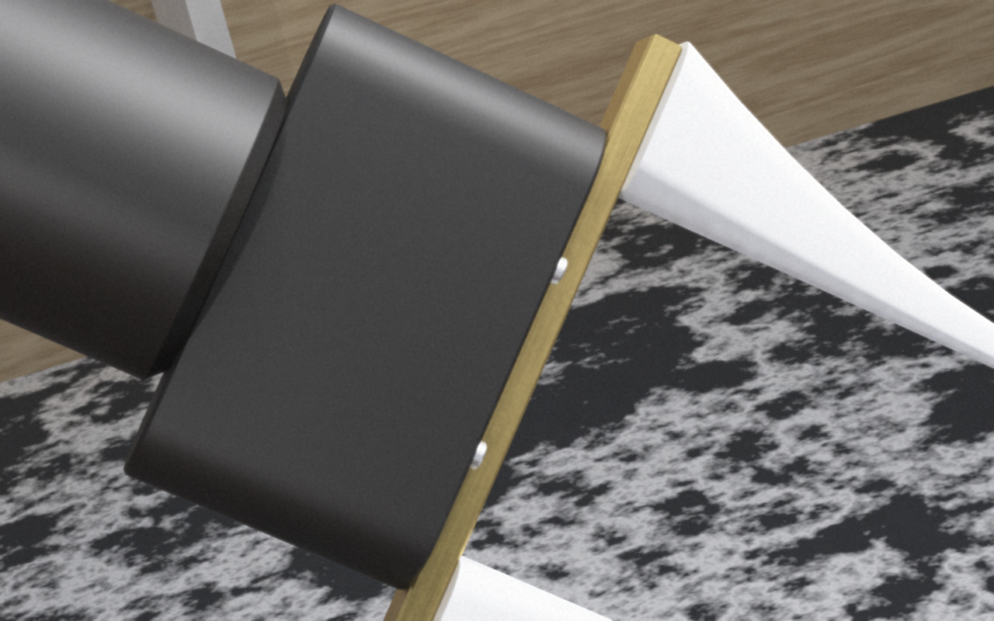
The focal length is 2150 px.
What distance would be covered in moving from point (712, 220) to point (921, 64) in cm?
338.5

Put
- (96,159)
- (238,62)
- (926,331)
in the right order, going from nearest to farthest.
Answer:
(96,159) → (238,62) → (926,331)

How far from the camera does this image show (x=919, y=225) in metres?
3.121

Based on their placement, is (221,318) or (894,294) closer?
(221,318)

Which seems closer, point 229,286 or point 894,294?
point 229,286

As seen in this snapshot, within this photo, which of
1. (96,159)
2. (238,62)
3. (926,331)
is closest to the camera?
(96,159)

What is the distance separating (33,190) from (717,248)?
9.638ft

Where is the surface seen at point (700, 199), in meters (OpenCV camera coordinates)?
(0.035, -0.019, 0.368)

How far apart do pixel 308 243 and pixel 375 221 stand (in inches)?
0.46

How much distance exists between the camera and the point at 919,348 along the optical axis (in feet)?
8.829

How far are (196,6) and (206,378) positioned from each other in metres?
2.410

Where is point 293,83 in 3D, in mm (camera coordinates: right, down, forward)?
(-35, -39, 370)

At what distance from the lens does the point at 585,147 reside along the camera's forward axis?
363mm

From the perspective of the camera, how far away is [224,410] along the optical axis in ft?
1.154

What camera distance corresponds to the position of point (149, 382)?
3.282 meters

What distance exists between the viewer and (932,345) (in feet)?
8.837

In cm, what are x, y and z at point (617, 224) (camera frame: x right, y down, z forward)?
(19.5, -13.9, 346.6)

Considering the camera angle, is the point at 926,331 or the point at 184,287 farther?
the point at 926,331

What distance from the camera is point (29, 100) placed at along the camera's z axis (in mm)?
331

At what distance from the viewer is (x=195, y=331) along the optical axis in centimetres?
35.0

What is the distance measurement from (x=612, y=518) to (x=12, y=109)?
2.139 metres

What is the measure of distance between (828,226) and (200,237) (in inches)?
4.38

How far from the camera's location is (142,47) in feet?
1.125
